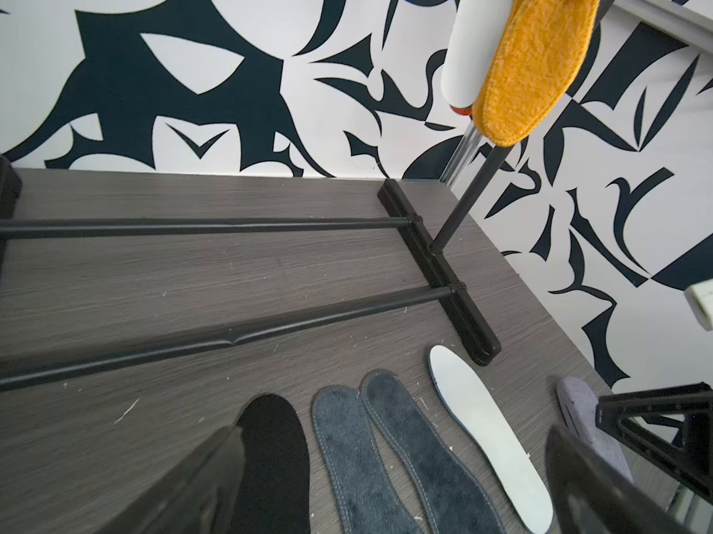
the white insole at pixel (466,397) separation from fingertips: 14 inches.
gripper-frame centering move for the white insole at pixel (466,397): Right: 4 inches, down: 10 inches.
